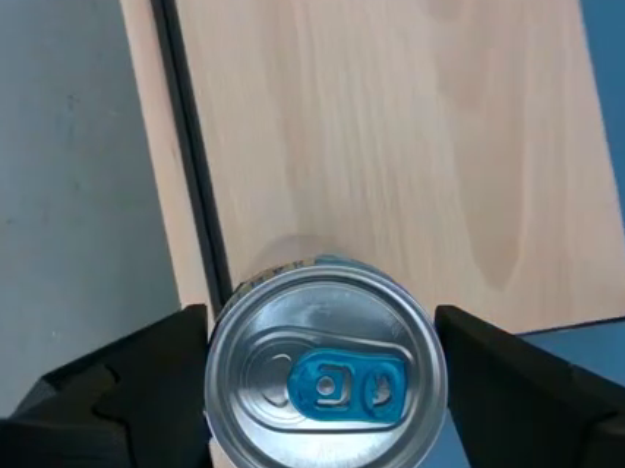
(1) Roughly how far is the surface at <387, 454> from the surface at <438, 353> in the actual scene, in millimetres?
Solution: 24
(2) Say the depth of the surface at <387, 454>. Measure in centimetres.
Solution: 10.1
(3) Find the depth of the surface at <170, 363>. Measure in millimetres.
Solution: 78
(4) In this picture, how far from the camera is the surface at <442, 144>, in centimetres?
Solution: 24.5
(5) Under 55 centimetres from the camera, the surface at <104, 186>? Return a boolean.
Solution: false
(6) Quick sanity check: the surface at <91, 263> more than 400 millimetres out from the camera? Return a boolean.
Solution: true
